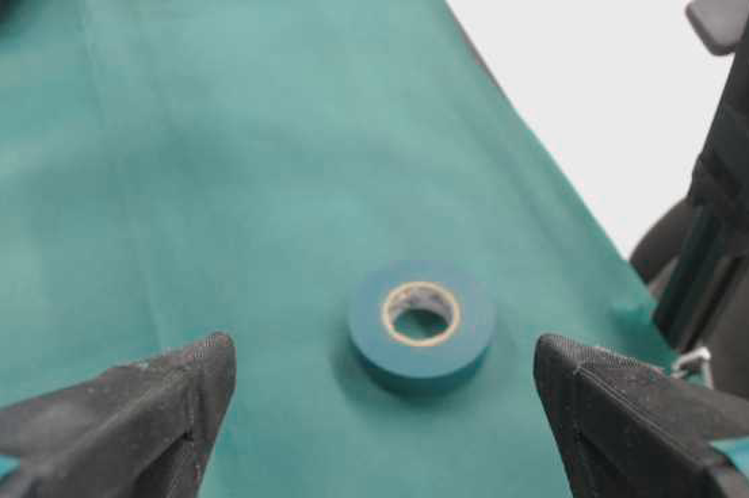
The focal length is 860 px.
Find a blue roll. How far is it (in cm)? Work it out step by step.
Location: (408, 364)
Opposite edges: (348, 326), (493, 326)
Size in pixels = 493 - 348 = 145 px
Physical size ≈ 7.1 cm
Depth = focal length · physical size / size in pixels = 860 · 7.1 / 145 = 42.1 cm
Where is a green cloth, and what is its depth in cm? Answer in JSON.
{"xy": [182, 168], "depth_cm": 50.3}
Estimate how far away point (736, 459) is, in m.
0.096
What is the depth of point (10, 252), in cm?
46.8
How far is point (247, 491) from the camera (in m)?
0.392
